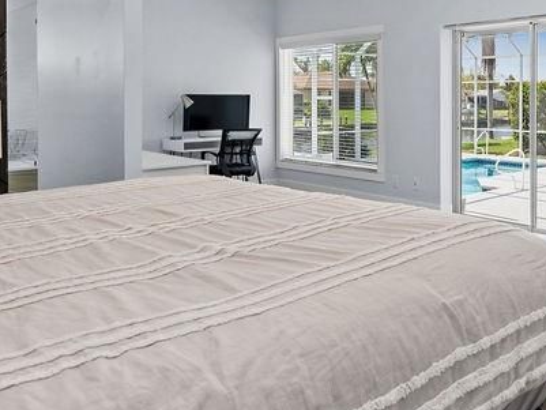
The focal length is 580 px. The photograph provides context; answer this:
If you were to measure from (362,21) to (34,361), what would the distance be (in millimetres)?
5993

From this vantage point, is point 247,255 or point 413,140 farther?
point 413,140

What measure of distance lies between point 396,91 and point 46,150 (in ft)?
11.4

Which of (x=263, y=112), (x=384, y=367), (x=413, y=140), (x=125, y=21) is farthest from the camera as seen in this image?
(x=263, y=112)

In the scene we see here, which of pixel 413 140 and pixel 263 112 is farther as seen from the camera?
pixel 263 112

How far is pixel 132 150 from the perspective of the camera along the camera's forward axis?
160 inches

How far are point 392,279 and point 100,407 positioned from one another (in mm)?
612

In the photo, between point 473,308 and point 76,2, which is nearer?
point 473,308

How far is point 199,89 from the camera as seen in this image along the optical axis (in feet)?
23.9

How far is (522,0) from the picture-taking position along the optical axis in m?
4.68

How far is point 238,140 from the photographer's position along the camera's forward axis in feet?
21.9

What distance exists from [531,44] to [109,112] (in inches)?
140

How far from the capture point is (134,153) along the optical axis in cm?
407

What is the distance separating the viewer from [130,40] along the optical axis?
3917mm

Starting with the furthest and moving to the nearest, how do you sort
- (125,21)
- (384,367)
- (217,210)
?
(125,21), (217,210), (384,367)

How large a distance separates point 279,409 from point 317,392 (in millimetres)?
73

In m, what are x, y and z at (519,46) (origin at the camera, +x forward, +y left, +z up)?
(4.97, -2.30, 1.46)

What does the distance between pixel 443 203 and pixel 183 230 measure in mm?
4473

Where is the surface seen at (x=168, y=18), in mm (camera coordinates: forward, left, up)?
(6896, 1171, 2197)

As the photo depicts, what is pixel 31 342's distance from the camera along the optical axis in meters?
1.04

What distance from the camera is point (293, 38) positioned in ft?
24.3

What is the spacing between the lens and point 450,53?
5532mm

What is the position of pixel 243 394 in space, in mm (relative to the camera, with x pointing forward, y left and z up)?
(926, 30, -263)
